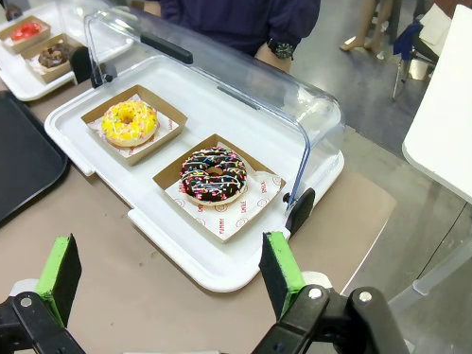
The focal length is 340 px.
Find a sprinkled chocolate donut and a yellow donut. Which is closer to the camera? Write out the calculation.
Sprinkled chocolate donut: at (213, 174), depth ≈ 46.9 cm
Yellow donut: at (131, 124), depth ≈ 55.5 cm
Comparison: 46.9 < 55.5
Closer to the camera: sprinkled chocolate donut
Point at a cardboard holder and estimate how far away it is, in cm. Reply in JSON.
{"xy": [156, 102], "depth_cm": 61.2}
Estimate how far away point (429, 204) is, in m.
1.410
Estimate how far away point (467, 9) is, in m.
1.051
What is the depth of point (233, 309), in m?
0.373
